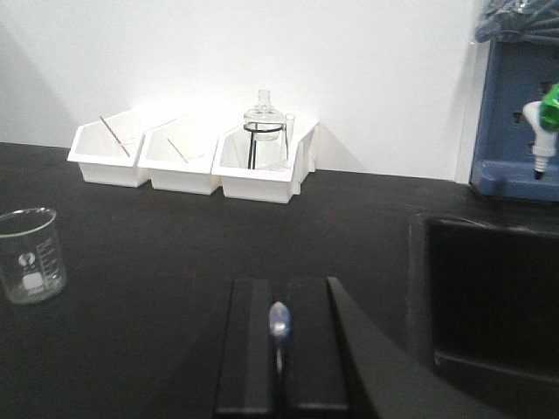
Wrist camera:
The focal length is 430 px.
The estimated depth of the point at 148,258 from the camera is six hundred twenty-four millimetres.
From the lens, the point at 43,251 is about five hundred twelve millimetres away.
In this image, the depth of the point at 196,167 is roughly eight hundred three millimetres.
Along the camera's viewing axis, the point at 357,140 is nine hundred twenty-six millimetres out.
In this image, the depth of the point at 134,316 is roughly five hundred six millimetres.
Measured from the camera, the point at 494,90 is seven hundred eighty-eight millimetres away.
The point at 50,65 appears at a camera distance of one thousand seventy-two millimetres.
